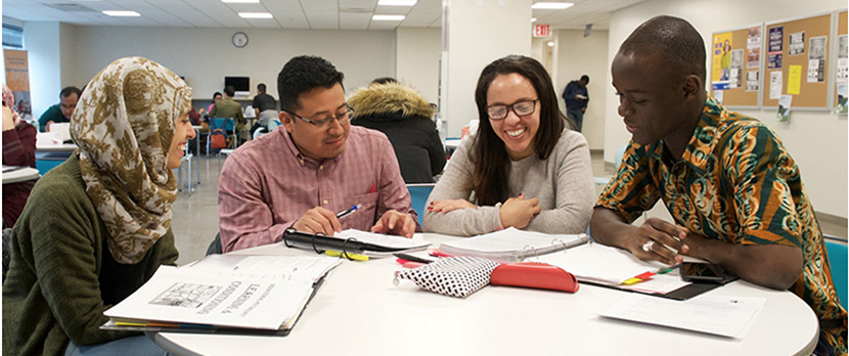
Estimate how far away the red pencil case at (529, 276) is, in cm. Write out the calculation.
Edges: (490, 274), (578, 283)
Actual span ≈ 18.3 cm
Span in the image = √((578 − 490)² + (283 − 274)²) = 88 px
Focal length ≈ 610 px
Distance = focal length × actual span / span in the image = 610 × 18.3 / 88 = 126.9 cm
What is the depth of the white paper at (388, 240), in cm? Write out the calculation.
Edges: (334, 235), (431, 243)
Actual span ≈ 27.0 cm
Span in the image = √((431 − 334)² + (243 − 235)²) = 97 px
Distance = focal length × actual span / span in the image = 610 × 27.0 / 97 = 169.8 cm
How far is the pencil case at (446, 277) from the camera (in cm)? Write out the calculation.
Edges: (394, 274), (490, 278)
Actual span ≈ 19.8 cm
Span in the image = √((490 − 394)² + (278 − 274)²) = 96 px
Distance = focal length × actual span / span in the image = 610 × 19.8 / 96 = 125.8 cm
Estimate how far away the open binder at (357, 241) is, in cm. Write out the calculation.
Edges: (282, 237), (429, 246)
Actual span ≈ 39.4 cm
Span in the image = √((429 − 282)² + (246 − 237)²) = 147 px
Distance = focal length × actual span / span in the image = 610 × 39.4 / 147 = 163.5 cm
